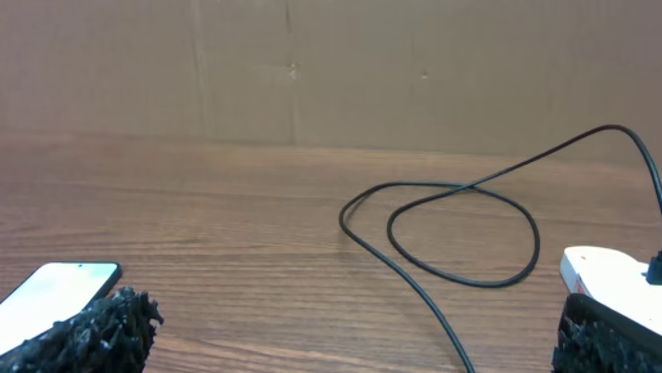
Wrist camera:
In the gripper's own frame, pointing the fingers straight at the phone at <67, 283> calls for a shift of 252 mm to the left and 173 mm down.
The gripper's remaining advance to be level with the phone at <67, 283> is 206 mm.
